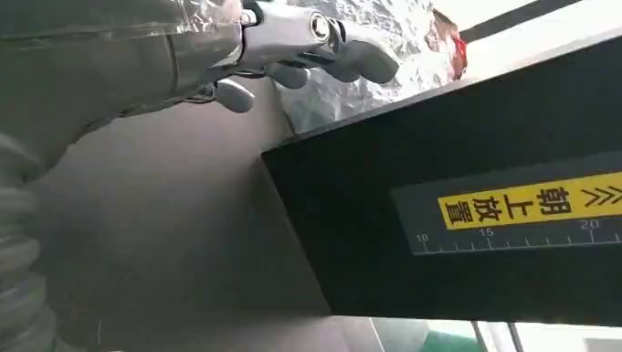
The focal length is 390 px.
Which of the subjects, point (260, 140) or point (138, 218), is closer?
point (138, 218)

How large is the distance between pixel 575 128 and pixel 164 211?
0.744ft

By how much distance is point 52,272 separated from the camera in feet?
0.60

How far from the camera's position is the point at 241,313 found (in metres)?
0.26

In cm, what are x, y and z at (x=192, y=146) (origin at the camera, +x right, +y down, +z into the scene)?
(-8.0, -2.0, 26.2)

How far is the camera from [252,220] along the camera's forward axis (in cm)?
28.8

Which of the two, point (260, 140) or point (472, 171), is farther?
point (260, 140)

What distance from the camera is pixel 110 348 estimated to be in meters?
0.19

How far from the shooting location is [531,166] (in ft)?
0.69

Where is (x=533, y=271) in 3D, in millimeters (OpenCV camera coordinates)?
(131, 56, 228)

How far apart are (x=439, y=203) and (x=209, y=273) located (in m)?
0.15

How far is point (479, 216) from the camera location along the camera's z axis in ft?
0.77

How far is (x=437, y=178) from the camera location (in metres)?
0.24

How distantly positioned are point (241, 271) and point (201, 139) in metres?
0.10

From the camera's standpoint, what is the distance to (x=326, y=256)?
1.028ft

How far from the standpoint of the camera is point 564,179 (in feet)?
0.67

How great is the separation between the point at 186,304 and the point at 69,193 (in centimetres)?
9.1

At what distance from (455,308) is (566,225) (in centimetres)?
9.3

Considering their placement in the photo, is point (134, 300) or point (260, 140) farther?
point (260, 140)

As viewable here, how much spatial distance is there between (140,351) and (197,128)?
0.469 feet

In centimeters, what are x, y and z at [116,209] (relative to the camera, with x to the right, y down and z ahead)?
(-10.7, 1.9, 21.3)
